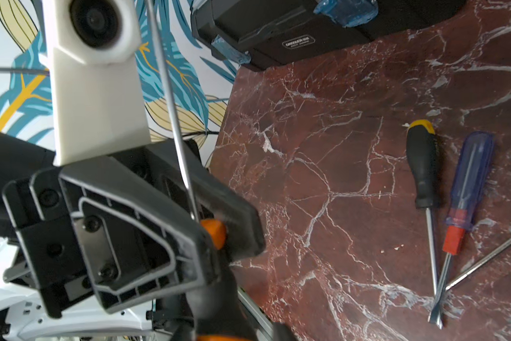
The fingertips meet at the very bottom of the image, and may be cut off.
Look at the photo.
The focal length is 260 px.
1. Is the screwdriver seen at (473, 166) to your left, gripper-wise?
no
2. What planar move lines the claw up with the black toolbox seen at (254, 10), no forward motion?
right 3.3 cm; up 12.9 cm
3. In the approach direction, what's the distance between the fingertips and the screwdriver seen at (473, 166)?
15.4 cm
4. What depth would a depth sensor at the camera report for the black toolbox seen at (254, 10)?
36.9 cm
